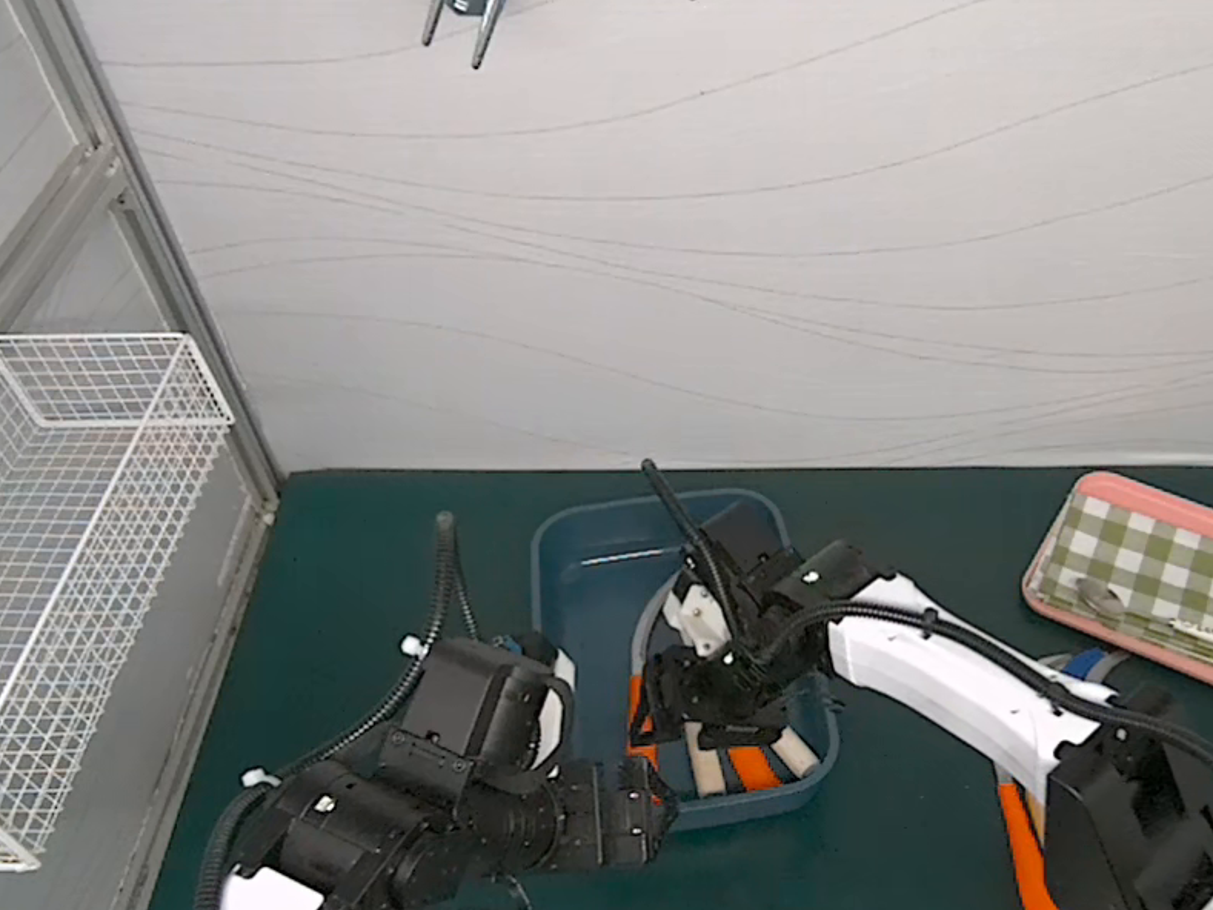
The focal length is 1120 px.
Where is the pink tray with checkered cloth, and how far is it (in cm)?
(1209, 592), 113.2 cm
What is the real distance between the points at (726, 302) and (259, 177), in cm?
43.4
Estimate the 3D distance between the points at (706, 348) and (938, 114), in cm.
32.0
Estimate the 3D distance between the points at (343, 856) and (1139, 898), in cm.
40.5
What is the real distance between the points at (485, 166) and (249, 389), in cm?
37.5
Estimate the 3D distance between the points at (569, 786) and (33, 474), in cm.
46.6
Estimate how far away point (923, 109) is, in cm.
95.1
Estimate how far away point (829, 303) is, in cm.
110.4
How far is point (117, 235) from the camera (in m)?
0.990
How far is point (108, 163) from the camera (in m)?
0.938
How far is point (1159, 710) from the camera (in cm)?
61.2
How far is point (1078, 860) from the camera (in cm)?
60.3
